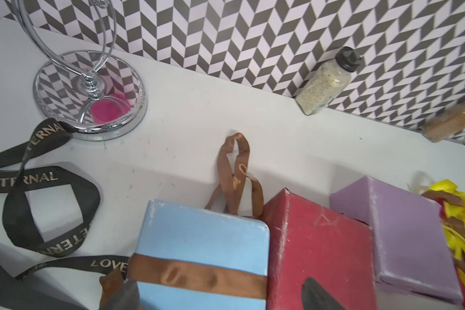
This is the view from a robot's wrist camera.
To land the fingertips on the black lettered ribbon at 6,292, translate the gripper 21 centimeters left, 11 centimeters down and 6 centimeters forward.
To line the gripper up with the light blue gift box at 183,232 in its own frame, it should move 2 centimeters left and 5 centimeters down.
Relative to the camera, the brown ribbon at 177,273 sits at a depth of 18 centimeters.
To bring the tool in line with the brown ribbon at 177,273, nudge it left.
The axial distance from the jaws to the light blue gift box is 9 centimeters.
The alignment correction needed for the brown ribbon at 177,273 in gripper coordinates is 3 centimeters left and 8 centimeters down.
